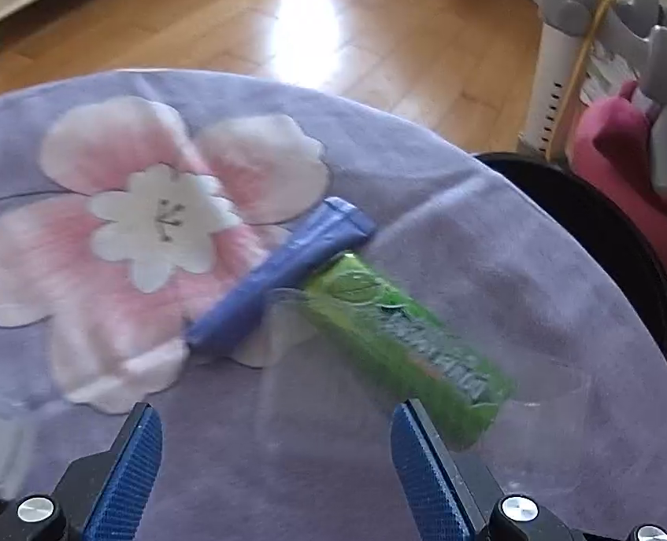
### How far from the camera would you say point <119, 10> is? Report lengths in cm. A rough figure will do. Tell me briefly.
Relative to the camera, point <119, 10> sits at a depth of 134cm.

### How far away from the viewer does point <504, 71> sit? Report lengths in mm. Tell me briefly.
Point <504, 71> sits 1471mm from the camera.

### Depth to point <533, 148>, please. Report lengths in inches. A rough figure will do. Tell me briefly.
Point <533, 148> lies at roughly 28in from the camera.

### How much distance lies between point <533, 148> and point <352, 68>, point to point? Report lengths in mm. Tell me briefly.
The Euclidean distance from point <533, 148> to point <352, 68> measures 719mm.

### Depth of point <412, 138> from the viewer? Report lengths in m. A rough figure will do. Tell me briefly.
Point <412, 138> lies at roughly 0.24m from the camera.

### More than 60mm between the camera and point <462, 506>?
yep

